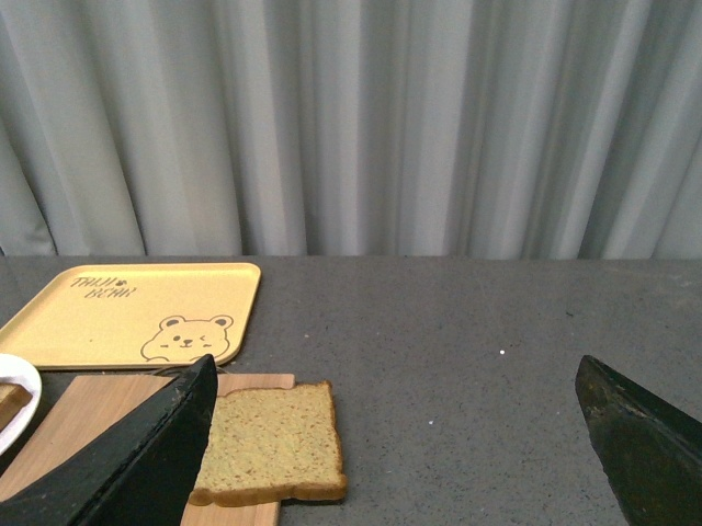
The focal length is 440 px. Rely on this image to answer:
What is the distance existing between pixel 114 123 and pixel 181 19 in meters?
0.193

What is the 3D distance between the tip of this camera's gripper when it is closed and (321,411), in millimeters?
332

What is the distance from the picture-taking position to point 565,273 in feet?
2.250

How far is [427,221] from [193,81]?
0.408 m

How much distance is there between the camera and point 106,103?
635 mm

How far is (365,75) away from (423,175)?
0.175 meters

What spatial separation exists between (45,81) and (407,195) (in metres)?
0.535

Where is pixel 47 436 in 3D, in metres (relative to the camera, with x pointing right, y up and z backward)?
(-0.284, -0.158, -0.404)

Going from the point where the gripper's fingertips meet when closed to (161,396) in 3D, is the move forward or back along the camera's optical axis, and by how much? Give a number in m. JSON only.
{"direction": "back", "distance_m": 0.018}

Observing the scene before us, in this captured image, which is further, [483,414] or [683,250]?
[683,250]

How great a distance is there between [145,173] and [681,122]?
791 mm

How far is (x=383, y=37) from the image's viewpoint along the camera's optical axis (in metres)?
0.604

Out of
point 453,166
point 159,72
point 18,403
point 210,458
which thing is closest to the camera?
point 210,458

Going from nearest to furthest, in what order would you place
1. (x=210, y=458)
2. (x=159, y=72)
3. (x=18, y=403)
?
(x=210, y=458), (x=18, y=403), (x=159, y=72)

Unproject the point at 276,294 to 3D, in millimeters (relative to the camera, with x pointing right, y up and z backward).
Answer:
(-109, -38, -641)

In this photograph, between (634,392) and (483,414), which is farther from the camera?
(483,414)

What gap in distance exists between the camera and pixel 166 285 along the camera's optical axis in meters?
0.656

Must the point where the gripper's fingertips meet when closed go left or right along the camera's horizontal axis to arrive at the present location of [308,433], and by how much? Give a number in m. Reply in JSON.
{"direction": "left", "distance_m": 0.046}

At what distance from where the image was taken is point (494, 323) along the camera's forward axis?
57.6 centimetres

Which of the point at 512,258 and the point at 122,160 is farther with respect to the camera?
the point at 512,258

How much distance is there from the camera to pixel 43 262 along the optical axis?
725 mm

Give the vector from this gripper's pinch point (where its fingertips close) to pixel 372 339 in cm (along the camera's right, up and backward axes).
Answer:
(1.8, -6.6, -44.8)

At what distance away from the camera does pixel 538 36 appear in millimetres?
579

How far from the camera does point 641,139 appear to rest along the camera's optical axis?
0.652 meters

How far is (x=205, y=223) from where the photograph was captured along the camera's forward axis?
70.9cm

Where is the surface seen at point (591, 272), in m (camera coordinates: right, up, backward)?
(0.380, -0.006, -0.688)

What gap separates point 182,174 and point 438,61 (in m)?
0.406
